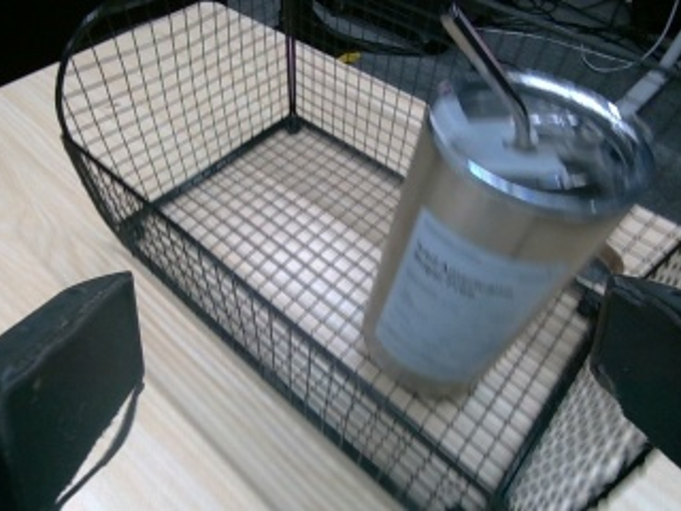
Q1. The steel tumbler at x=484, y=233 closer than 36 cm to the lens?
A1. Yes

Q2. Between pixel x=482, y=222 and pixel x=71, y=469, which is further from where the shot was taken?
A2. pixel x=482, y=222

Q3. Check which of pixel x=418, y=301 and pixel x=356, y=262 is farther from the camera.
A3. pixel x=356, y=262

